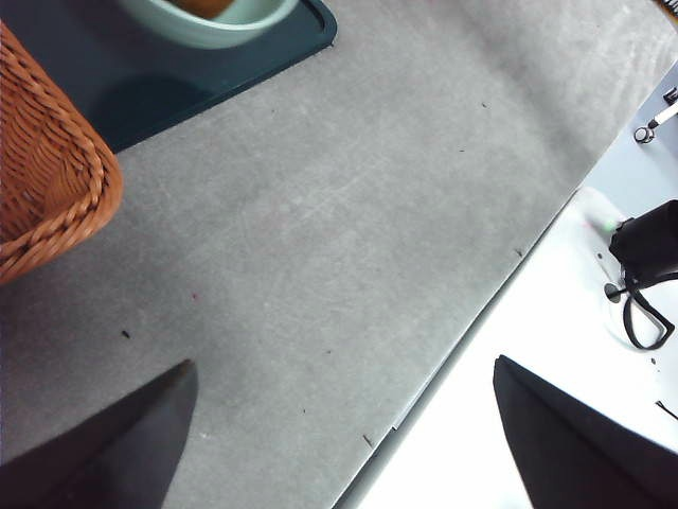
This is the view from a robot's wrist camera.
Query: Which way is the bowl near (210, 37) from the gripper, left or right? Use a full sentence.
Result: The bowl is positioned to the gripper's left.
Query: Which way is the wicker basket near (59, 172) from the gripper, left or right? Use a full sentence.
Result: The wicker basket is positioned to the gripper's left.
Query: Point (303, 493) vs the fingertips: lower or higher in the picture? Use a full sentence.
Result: Point (303, 493) is lower in the picture.
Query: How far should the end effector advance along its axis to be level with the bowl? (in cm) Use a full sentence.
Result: The forward distance from the fingertips along the tool axis to the bowl is 20.5 centimeters.
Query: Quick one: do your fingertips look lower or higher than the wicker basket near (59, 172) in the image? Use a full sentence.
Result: The fingertips are lower in the image.
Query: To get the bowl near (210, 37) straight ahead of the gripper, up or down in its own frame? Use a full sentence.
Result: For pointing at the bowl near (210, 37), the required vertical shift in gripper coordinates is up.
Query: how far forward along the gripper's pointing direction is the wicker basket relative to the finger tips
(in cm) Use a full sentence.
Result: Moving straight along its axis, the tool tip reaches the level of the wicker basket after 14.3 centimeters.
